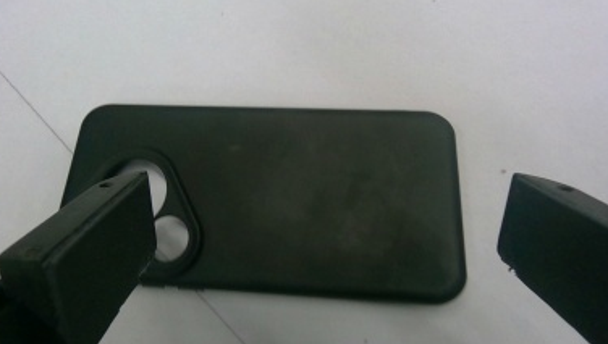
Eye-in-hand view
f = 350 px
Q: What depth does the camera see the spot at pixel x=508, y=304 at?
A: 13.5 centimeters
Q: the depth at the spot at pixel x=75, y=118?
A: 16.6 centimeters
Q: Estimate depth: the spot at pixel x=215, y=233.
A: 13.7 centimeters
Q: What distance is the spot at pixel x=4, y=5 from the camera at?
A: 18.8 centimeters
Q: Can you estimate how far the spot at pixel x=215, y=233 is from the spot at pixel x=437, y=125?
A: 10.0 centimeters
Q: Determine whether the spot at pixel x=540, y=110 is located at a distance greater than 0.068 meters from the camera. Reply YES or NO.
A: YES
